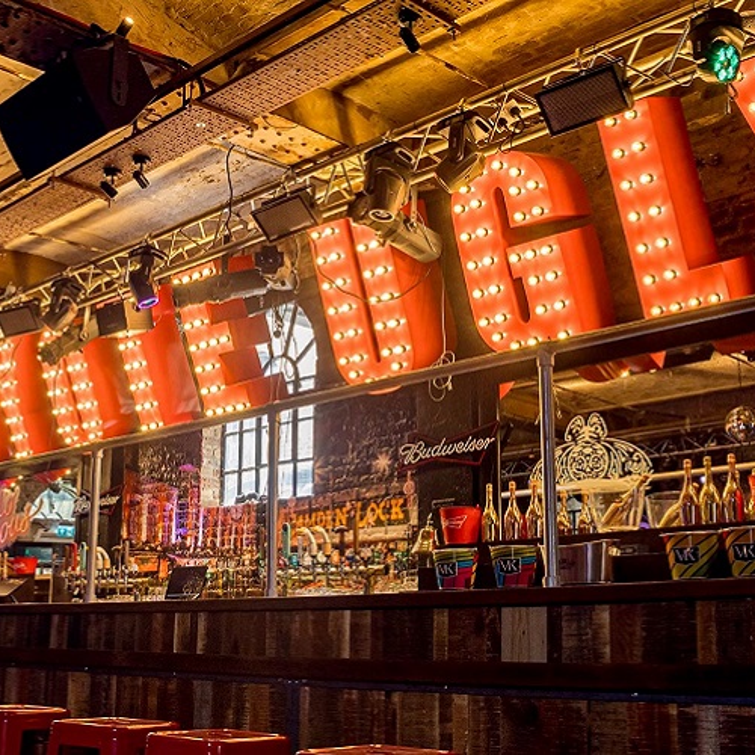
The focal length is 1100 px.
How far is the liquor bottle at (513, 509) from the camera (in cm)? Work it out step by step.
Endpoints: (510, 481), (513, 540)
Real span: about 27.3 cm
Apparent span = sqrt((513 - 510)^2 + (540 - 481)^2) = 59 px
Depth = focal length * real span / apparent span = 1100 * 27.3 / 59 = 509.0 cm
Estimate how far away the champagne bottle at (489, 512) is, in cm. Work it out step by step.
Endpoints: (490, 483), (490, 541)
Real span: about 29.0 cm
Apparent span = 541 - 483 = 58 px
Depth = focal length * real span / apparent span = 1100 * 29.0 / 58 = 550.0 cm
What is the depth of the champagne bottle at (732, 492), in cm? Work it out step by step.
Endpoints: (728, 453), (735, 522)
Real span: about 28.6 cm
Apparent span = sqrt((735 - 728)^2 + (522 - 453)^2) = 69 px
Depth = focal length * real span / apparent span = 1100 * 28.6 / 69 = 455.9 cm
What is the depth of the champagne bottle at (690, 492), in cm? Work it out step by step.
Endpoints: (687, 458), (690, 525)
Real span: about 28.2 cm
Apparent span = sqrt((690 - 687)^2 + (525 - 458)^2) = 67 px
Depth = focal length * real span / apparent span = 1100 * 28.2 / 67 = 463.0 cm
